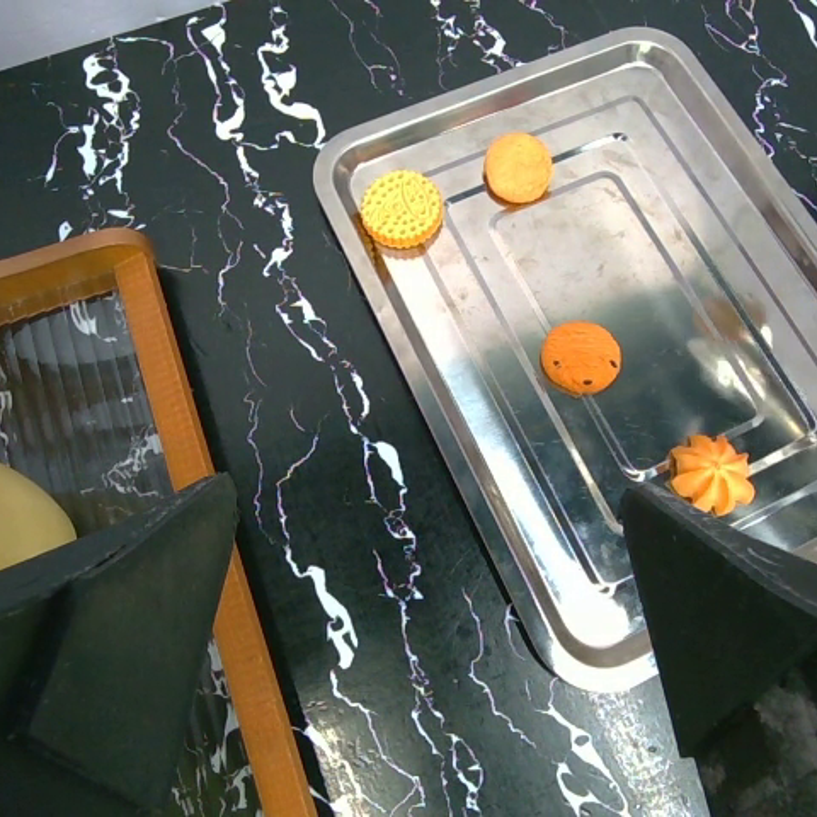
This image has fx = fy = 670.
[request] Should a person facing the camera turn left to look at the wooden rack seen at (150, 358)?
[reply] No
[request] Which side of the wooden rack seen at (150, 358) would you tap to send it away from the middle of the picture, right or left?
[reply] Right
